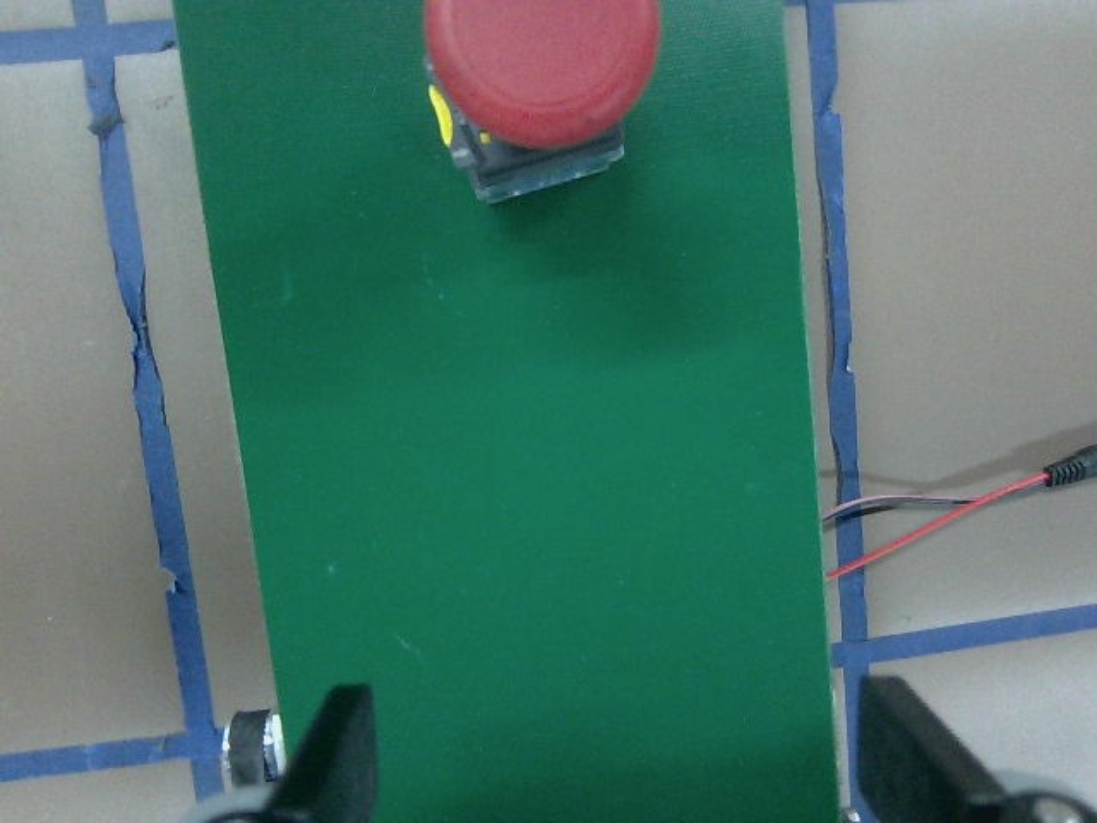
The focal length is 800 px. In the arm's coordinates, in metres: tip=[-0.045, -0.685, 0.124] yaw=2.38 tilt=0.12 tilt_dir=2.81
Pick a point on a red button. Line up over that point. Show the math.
Red button: pixel (540, 67)
Where the gripper would land: (575, 615)
Error right in the image ~ -0.013 m
Error up in the image ~ 0.121 m
Image right, in the arm's axes = (cos(yaw), sin(yaw)) = (cos(2.38), sin(2.38)) = (-0.724, 0.690)
Image up, in the arm's axes = (-sin(yaw), cos(yaw)) = (-0.690, -0.724)
Move = error right * image right + error up * image up = -0.013 * (-0.724, 0.690) + 0.121 * (-0.690, -0.724) = (-0.074, -0.097) m
Target = tip + move = (-0.045, -0.685) + (-0.074, -0.097) = (-0.119, -0.782) m
Length of the move = sqrt((-0.074)**2 + (-0.097)**2) = 0.122 m
Lined up already (within 0.02 m)? 0.122 >= 0.02, so no
